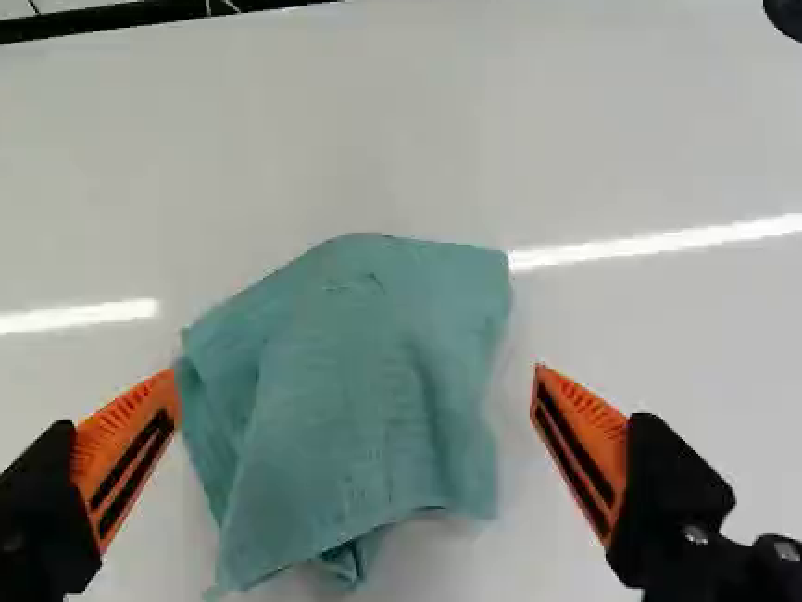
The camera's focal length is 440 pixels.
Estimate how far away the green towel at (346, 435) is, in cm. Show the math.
Physical span ≈ 19.2 cm
Endpoints: (338, 240), (353, 584)
Apparent span = √((353 - 338)² + (584 - 240)²) = 344 px
Distance = focal length · physical span / apparent span = 440 · 19.2 / 344 = 24.6 cm
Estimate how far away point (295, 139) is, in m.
0.36
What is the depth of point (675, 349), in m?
0.29
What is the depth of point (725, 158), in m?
0.34
